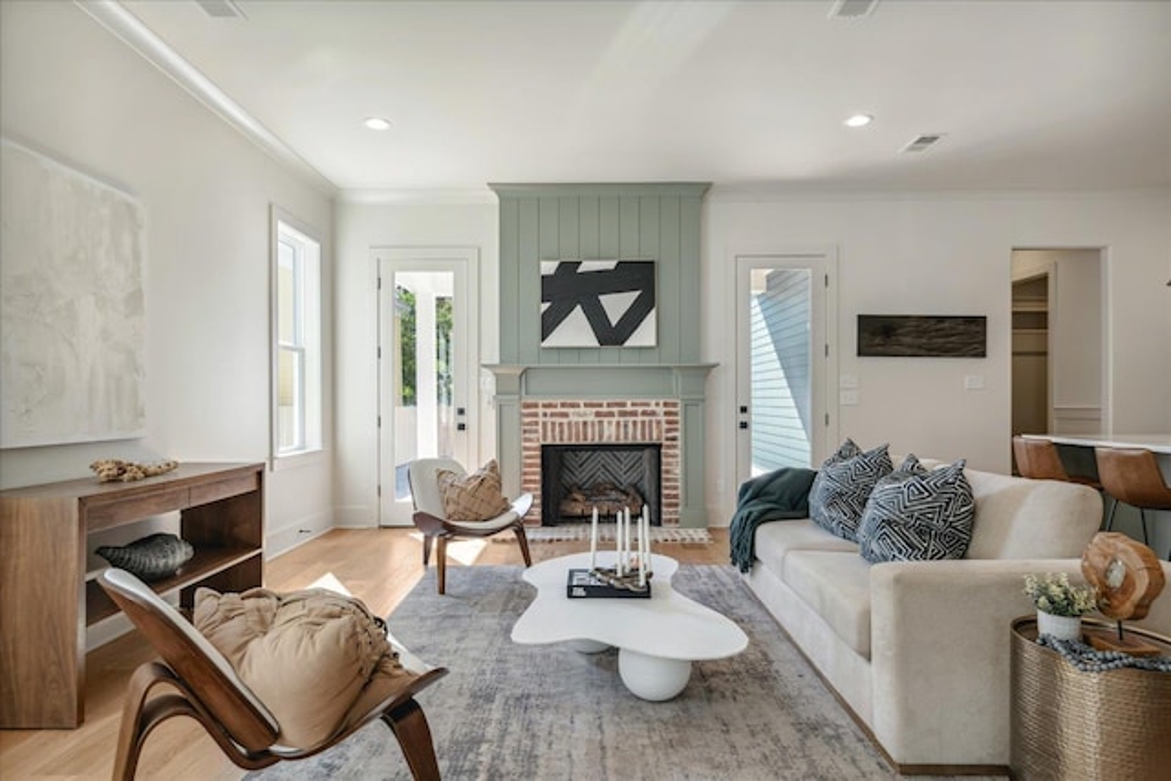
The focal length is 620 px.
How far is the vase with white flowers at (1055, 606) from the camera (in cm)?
154.7
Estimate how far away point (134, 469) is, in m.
2.471
